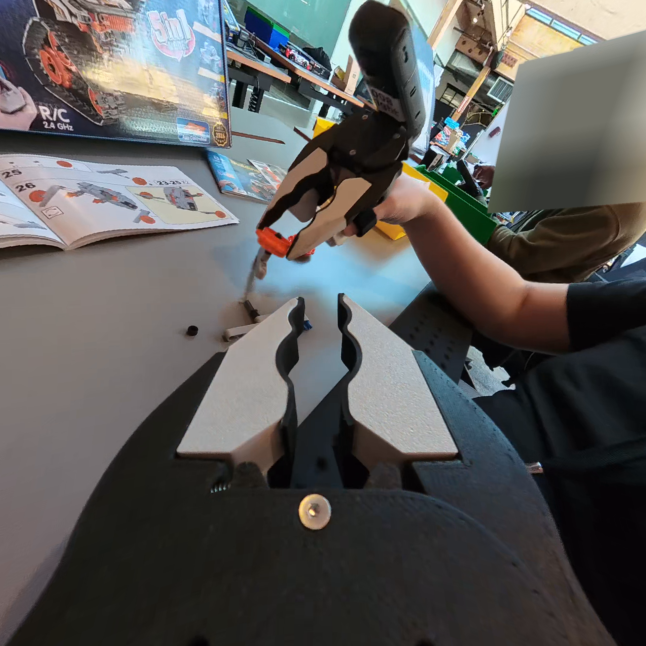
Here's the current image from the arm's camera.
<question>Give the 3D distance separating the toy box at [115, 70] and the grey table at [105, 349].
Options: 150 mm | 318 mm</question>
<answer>318 mm</answer>
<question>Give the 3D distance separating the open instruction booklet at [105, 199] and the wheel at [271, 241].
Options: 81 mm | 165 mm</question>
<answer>165 mm</answer>
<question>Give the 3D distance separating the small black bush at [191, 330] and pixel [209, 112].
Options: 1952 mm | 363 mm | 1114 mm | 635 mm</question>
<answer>363 mm</answer>
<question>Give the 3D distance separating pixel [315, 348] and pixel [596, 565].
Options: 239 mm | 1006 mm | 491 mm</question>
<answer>239 mm</answer>
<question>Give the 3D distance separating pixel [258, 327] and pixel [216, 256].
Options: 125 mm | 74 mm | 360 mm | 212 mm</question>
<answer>212 mm</answer>
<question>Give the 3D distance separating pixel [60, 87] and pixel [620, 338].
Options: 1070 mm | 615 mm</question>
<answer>615 mm</answer>
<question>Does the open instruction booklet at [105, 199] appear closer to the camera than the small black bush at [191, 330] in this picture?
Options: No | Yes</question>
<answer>No</answer>
